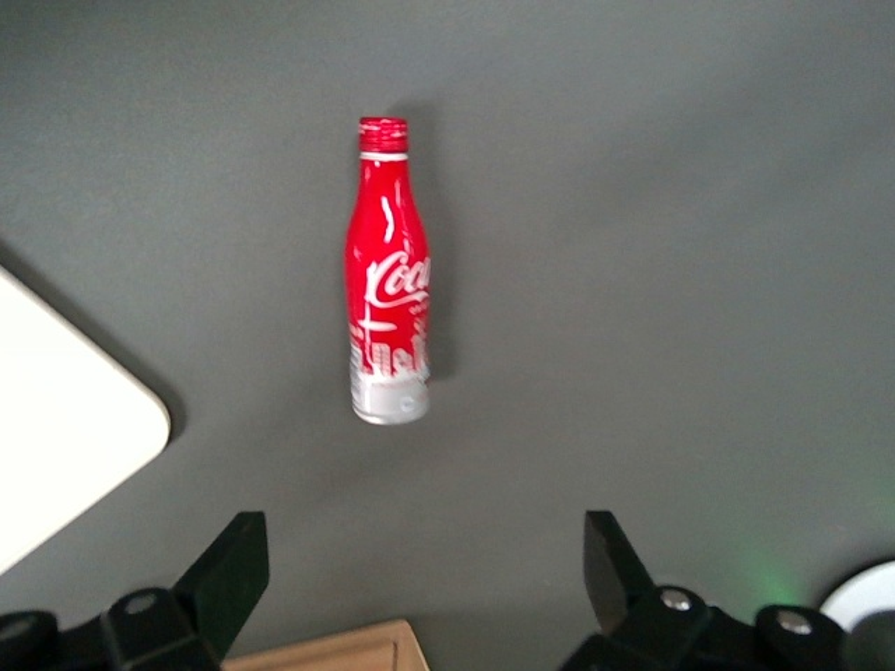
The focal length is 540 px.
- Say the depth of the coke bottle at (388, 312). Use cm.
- I'd say 31.7 cm.
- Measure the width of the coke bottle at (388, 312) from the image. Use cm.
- About 5.0 cm across.
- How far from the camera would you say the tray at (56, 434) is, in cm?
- Roughly 38.2 cm from the viewpoint.
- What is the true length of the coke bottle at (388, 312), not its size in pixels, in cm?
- around 18.5 cm
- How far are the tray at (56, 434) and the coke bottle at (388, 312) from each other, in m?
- Around 0.267 m, point to point.
